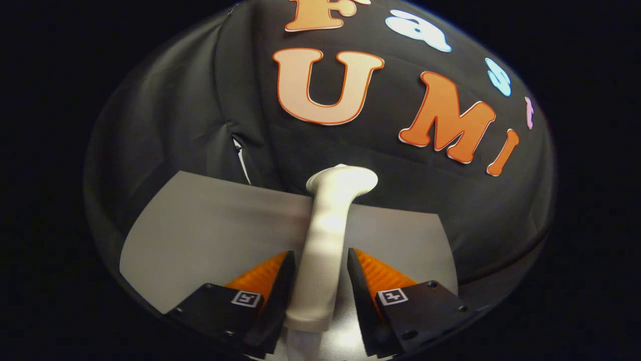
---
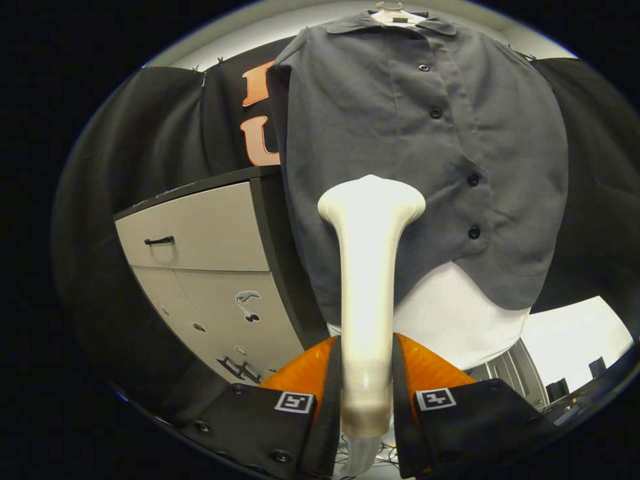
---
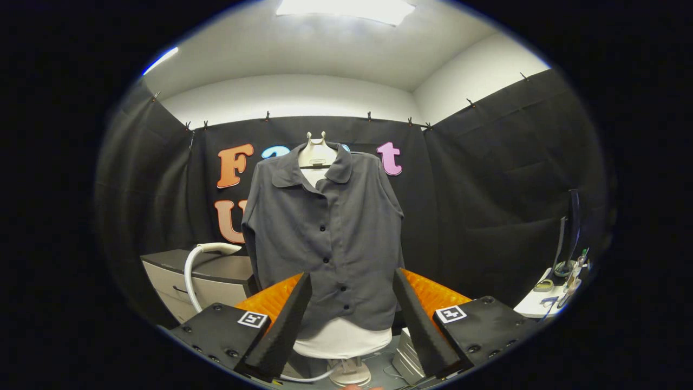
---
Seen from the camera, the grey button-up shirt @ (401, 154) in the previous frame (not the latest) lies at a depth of 23.0 centimetres.
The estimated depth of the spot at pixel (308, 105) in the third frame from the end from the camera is 49.8 centimetres.
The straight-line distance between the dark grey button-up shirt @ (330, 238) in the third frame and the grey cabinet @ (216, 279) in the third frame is 38.1 centimetres.
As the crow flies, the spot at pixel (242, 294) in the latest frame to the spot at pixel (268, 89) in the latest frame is 205.9 centimetres.
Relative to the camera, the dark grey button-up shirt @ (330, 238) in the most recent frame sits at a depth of 45.6 centimetres.
